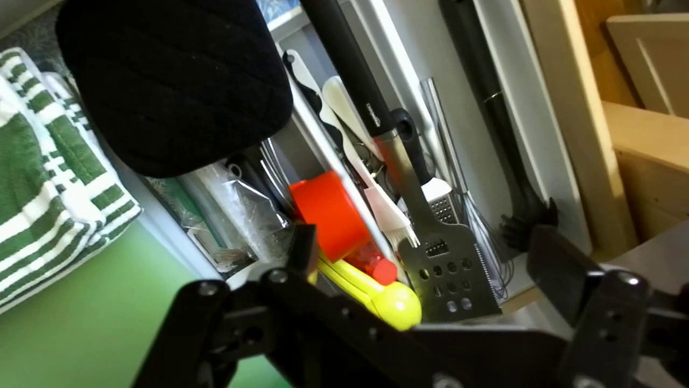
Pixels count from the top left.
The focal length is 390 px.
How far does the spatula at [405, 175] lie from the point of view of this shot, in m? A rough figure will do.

0.42

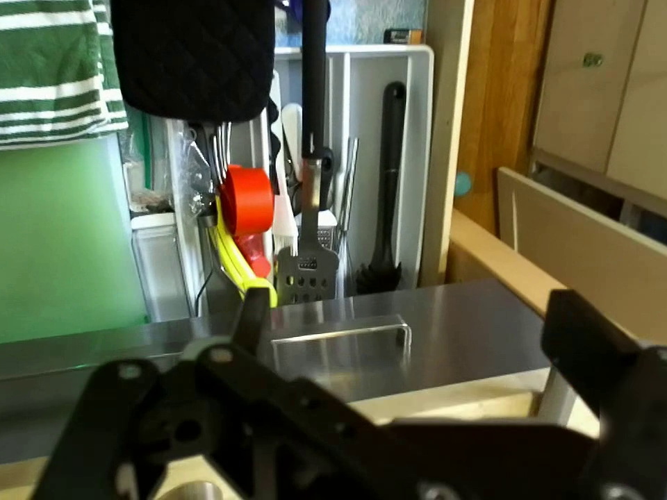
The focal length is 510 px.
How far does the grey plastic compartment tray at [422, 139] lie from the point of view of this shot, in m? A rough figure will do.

0.70

